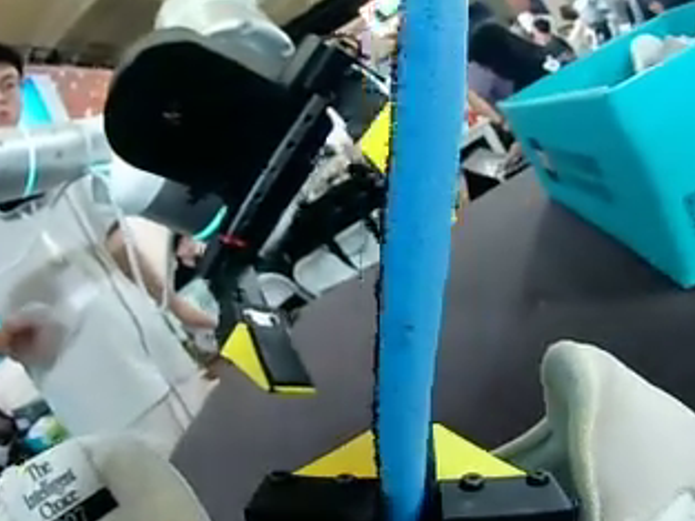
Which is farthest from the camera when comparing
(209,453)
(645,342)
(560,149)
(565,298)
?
(209,453)

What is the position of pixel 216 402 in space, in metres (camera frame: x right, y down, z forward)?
(-0.219, 0.230, 0.722)

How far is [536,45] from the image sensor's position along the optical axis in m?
1.668

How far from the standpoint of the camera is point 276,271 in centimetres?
171.4

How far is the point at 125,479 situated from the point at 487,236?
55.2cm

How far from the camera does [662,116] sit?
0.697 feet

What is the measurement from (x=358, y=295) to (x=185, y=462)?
37.1cm

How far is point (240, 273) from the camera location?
0.732 ft

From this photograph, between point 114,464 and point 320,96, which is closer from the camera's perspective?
point 114,464

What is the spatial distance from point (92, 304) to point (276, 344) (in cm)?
92.5

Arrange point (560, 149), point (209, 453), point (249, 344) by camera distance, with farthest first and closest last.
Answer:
point (209, 453)
point (560, 149)
point (249, 344)

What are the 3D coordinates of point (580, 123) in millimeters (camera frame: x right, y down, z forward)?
(160, -97, 287)

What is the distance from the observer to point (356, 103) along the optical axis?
0.171m

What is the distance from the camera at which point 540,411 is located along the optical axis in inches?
10.05

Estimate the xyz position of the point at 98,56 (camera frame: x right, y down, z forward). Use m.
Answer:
(-3.465, -2.705, 5.276)

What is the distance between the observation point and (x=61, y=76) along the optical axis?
3.867m

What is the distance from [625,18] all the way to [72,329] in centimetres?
464.8

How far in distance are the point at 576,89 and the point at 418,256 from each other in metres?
0.594

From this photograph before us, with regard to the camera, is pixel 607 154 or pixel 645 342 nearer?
pixel 645 342

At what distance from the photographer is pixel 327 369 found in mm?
548

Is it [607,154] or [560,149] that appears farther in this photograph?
[560,149]

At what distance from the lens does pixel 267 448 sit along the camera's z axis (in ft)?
1.483

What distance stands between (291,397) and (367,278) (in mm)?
323
